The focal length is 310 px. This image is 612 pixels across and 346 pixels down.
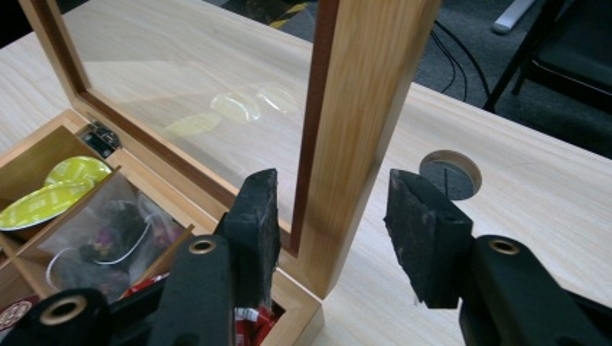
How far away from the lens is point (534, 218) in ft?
0.78

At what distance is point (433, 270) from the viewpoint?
71 millimetres

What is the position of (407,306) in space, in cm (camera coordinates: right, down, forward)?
(6.9, 9.0, 21.0)

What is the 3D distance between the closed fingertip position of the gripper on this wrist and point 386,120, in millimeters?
40

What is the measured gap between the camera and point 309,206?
0.376 feet

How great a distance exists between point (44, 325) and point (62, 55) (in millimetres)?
203

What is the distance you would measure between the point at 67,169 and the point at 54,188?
2.1 centimetres

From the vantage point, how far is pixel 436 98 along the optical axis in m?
0.31

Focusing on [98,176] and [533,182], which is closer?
[98,176]

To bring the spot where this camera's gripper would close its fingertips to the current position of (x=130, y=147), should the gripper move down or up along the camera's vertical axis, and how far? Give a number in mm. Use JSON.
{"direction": "up", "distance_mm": 22}

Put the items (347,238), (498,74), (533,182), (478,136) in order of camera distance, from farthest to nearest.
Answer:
(498,74), (478,136), (533,182), (347,238)

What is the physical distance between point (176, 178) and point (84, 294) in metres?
0.12

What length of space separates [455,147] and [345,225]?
209mm

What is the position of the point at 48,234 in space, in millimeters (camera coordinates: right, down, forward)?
(-144, 35, 175)

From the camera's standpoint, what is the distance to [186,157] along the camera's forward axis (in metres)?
0.17

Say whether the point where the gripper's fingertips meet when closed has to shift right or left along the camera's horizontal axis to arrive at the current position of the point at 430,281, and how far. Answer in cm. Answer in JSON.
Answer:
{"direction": "right", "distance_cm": 2.0}

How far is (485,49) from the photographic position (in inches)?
50.02

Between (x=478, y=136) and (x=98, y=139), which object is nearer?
(x=98, y=139)

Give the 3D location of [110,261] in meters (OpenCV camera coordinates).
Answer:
(-0.112, 0.051, 0.178)

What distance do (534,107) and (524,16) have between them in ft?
1.86

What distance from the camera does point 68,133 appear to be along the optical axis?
22.5cm

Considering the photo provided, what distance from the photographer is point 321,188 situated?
10.5 cm

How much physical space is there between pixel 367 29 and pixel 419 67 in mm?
1323

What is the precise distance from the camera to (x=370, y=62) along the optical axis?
7.3 cm

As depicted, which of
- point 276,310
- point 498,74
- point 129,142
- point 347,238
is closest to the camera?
point 347,238

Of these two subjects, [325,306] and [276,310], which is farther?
[325,306]

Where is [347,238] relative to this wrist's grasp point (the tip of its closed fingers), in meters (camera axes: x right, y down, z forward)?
(0.007, 0.018, 0.004)
